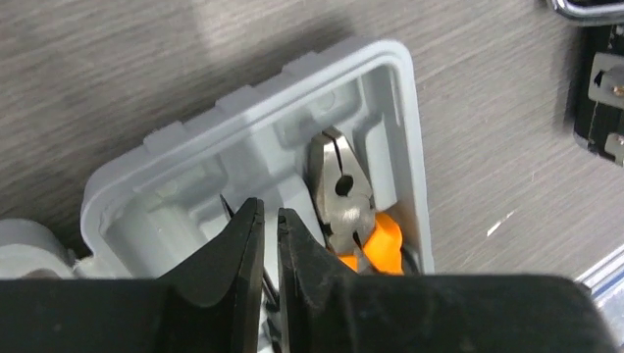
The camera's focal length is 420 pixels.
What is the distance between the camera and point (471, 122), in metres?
approx. 0.223 metres
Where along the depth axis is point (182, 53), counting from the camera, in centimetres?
approx. 12.8 centimetres
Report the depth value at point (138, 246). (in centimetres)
approx. 14.2 centimetres
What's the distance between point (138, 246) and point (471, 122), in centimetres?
approx. 17.1 centimetres
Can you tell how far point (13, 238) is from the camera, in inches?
approx. 4.3 inches
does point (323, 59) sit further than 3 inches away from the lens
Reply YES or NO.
YES
